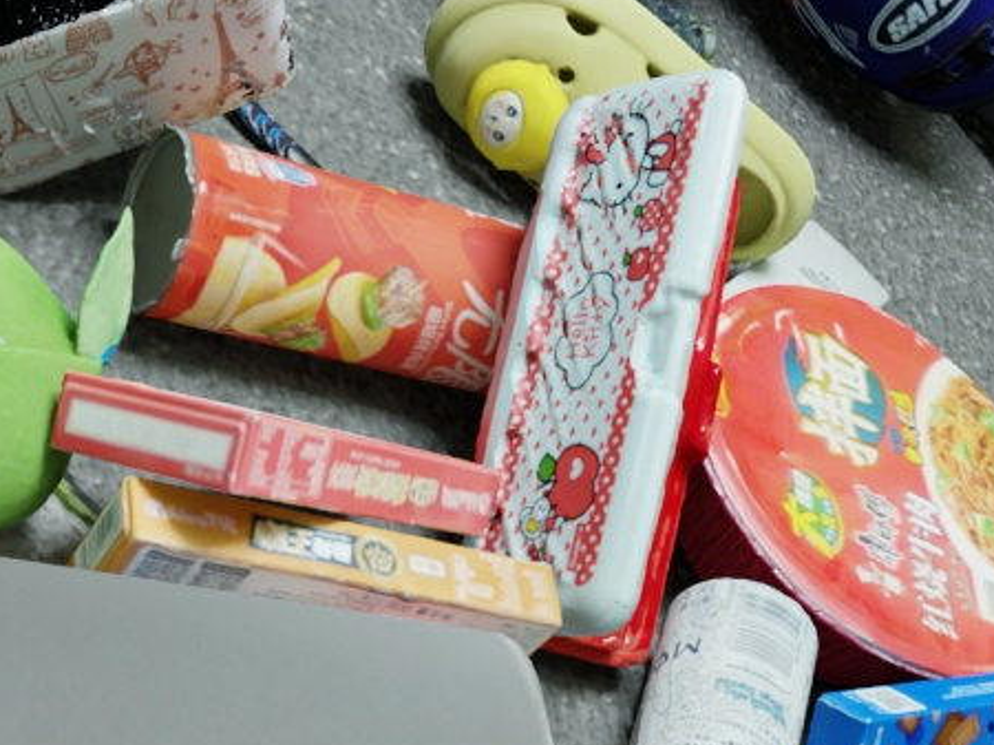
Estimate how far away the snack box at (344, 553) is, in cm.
65.0
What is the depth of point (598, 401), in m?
0.666
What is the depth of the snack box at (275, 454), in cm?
65.7
